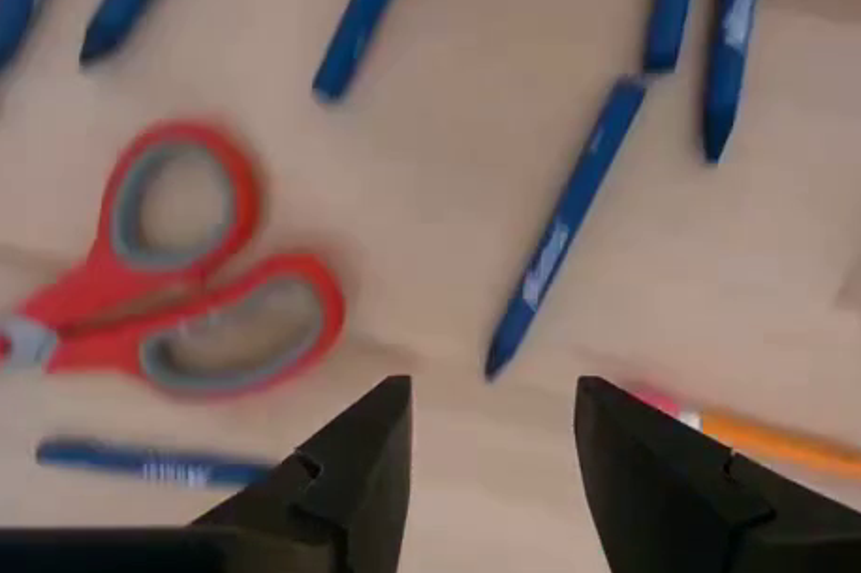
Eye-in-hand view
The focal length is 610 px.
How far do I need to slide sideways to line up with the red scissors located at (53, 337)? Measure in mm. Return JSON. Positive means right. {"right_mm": -129}
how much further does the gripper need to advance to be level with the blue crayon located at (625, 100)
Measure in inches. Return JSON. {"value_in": 2.2}
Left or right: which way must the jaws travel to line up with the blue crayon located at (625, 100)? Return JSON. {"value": "right"}
